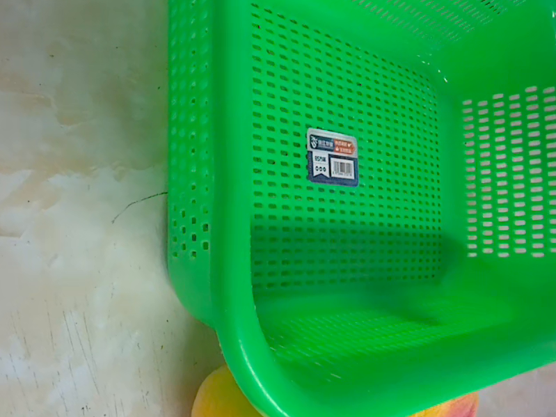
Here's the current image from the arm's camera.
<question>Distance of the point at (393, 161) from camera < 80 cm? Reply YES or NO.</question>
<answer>YES.</answer>
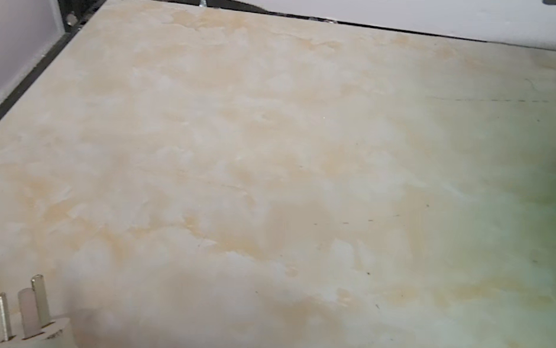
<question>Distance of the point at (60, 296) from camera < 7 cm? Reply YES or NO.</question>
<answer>NO.</answer>
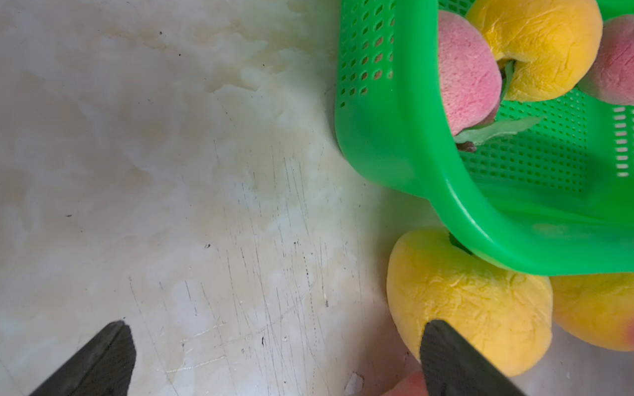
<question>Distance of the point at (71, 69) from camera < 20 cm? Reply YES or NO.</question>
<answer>YES.</answer>
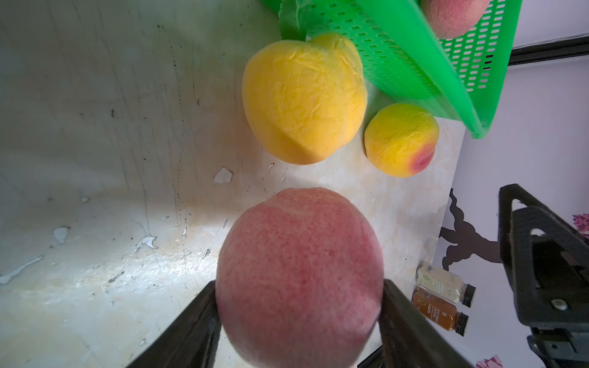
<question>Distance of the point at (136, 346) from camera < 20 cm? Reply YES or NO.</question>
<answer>YES.</answer>
